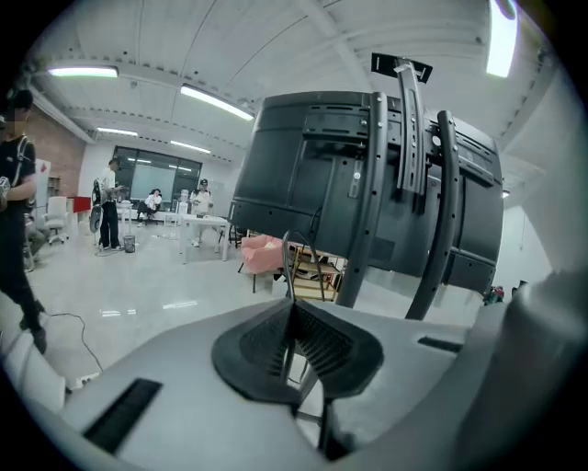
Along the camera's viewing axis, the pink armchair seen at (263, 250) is 1739 mm out.
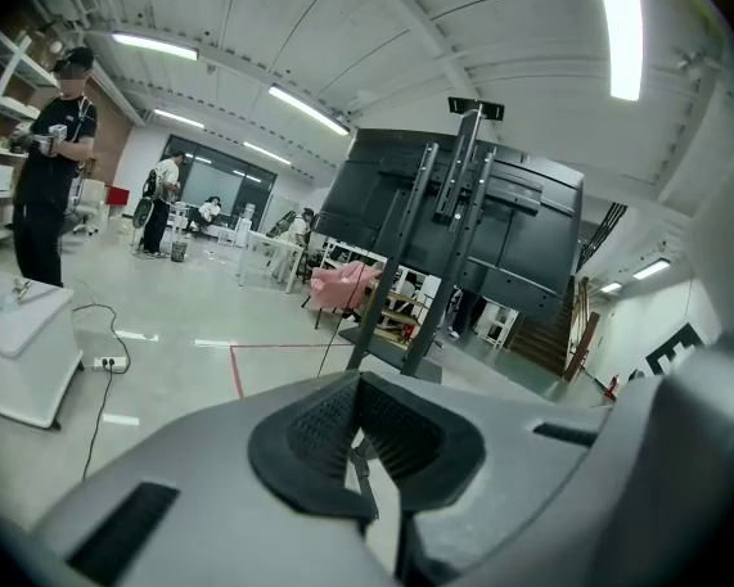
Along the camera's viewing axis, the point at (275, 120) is 2621 mm out.
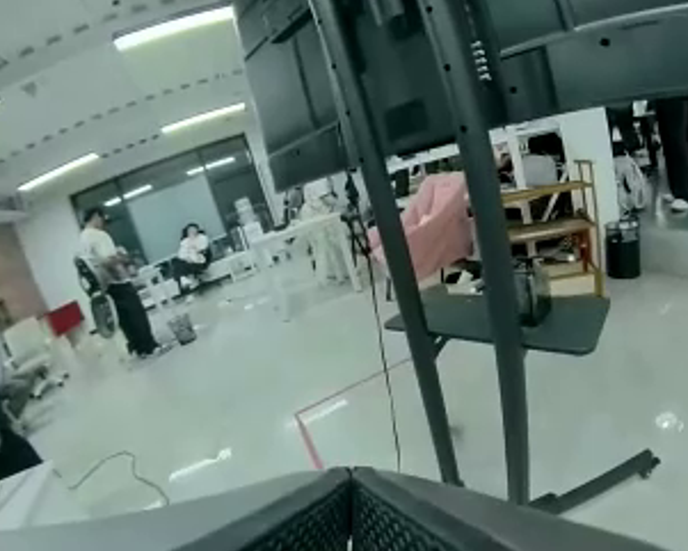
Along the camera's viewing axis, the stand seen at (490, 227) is 502 mm out.
